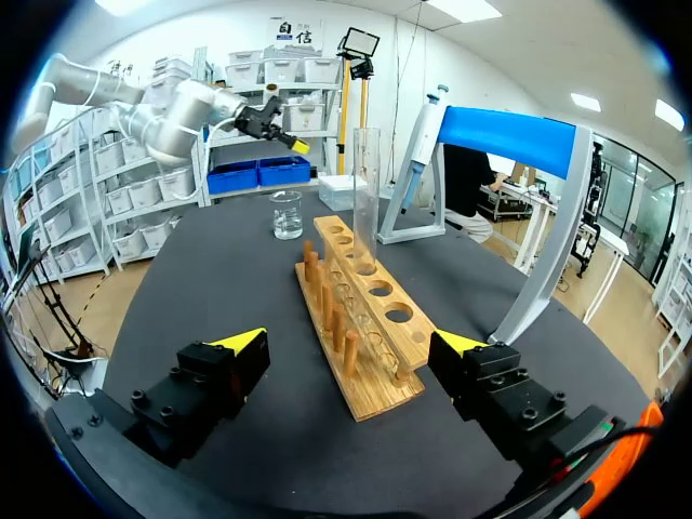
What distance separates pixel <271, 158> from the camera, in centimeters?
205.9 cm
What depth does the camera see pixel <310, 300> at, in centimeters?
27.5 cm
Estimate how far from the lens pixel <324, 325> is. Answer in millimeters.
232 mm
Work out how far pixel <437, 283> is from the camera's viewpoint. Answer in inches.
13.0 in
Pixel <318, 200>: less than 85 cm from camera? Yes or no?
Yes
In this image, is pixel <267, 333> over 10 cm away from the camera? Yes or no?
Yes
